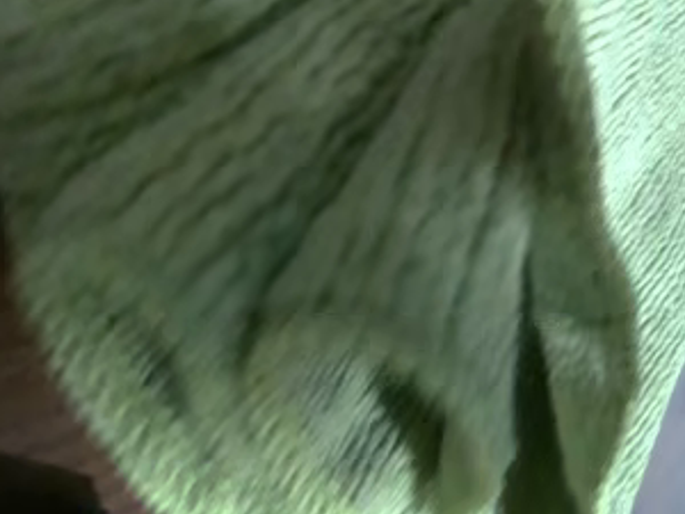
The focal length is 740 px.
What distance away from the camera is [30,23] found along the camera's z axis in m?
0.082

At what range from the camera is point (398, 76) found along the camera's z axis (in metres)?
0.104

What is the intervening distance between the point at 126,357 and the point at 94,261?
0.012 m

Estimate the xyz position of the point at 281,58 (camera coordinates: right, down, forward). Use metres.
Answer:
(-0.007, -0.025, 0.097)

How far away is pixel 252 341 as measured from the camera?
0.097m

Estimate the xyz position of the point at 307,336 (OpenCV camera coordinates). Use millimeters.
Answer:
(-4, 11, 99)

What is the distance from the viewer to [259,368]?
0.098m

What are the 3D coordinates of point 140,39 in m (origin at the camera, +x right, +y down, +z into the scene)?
(-0.022, -0.024, 0.088)

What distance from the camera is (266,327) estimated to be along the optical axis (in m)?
0.098

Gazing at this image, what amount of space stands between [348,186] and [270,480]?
0.041 meters

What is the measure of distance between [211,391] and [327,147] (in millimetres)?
35

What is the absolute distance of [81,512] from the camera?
0.315 feet

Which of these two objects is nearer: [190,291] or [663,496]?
[190,291]

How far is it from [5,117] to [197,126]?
20 mm

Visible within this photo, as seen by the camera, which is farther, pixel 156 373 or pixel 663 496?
pixel 663 496

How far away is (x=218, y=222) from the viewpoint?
3.69 inches

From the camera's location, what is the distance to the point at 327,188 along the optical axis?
0.101m

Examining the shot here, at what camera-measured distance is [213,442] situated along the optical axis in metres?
0.097

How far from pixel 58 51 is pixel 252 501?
0.060 metres

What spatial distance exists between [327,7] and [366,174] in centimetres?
2.2
